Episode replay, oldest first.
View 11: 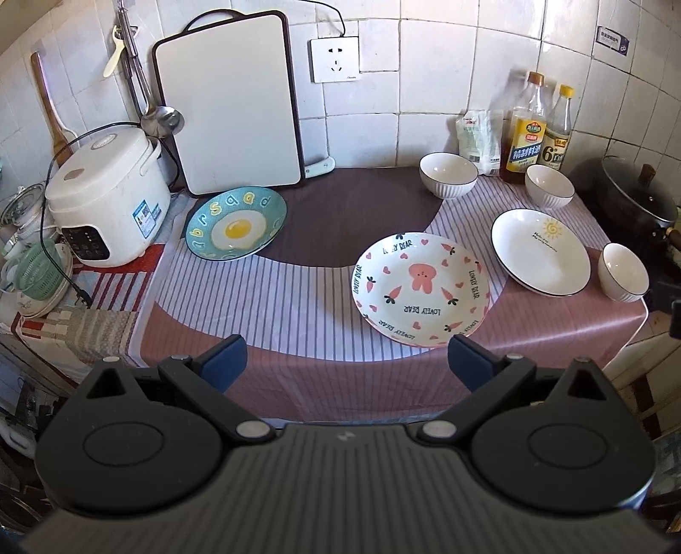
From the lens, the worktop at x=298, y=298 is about nineteen inches away.
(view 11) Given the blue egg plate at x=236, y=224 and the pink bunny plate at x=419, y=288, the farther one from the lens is the blue egg plate.
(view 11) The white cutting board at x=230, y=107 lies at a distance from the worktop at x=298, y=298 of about fifteen inches.
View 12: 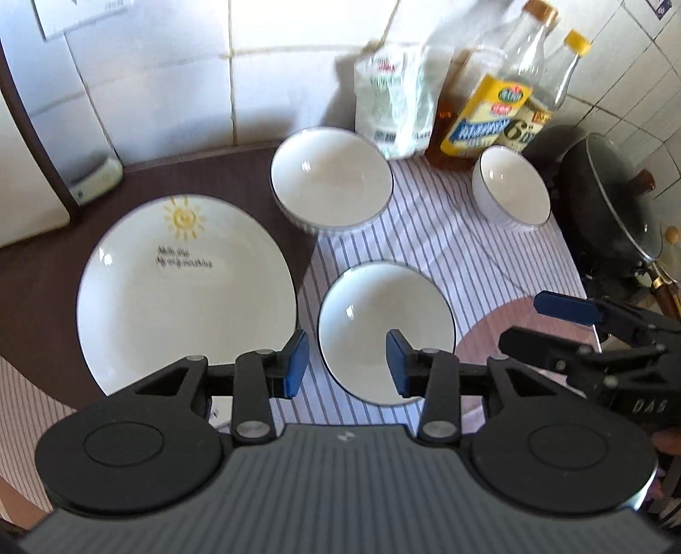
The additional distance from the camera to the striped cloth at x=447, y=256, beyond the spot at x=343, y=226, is three inches.
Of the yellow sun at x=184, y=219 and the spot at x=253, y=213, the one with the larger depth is the spot at x=253, y=213.
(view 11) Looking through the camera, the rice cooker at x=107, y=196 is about seventeen inches away.
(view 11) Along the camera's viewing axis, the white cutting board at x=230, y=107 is twenty-one inches out.
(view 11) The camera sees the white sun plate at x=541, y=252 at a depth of twenty inches.
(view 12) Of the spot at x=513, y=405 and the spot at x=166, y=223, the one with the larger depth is the spot at x=166, y=223.
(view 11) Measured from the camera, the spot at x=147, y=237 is twenty-one inches away.
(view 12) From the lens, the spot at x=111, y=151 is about eleven inches away.
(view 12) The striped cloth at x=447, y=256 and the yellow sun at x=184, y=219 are eleven inches apart.
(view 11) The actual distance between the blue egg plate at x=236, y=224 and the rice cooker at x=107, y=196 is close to ten inches.
